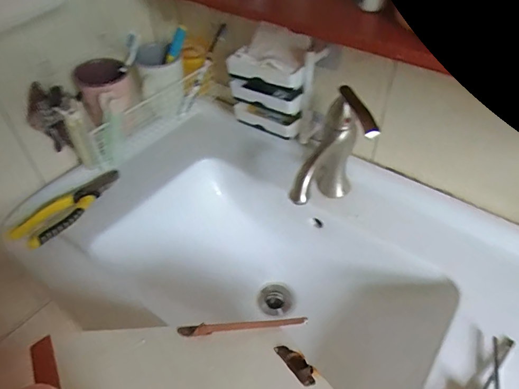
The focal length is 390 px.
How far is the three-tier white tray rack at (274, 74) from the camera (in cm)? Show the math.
Edges: (268, 23), (269, 133)
True size across the line of sight ≈ 17.0 cm
Size in the image = √((269 − 268)² + (133 − 23)²) = 110 px
Distance = focal length × true size / size in the image = 390 × 17.0 / 110 = 60.3 cm
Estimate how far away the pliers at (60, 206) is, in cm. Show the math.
Edges: (16, 240), (115, 169)
True size across the line of sight ≈ 19.3 cm
Size in the image = √((115 − 16)² + (240 − 169)²) = 122 px
Distance = focal length × true size / size in the image = 390 × 19.3 / 122 = 61.7 cm
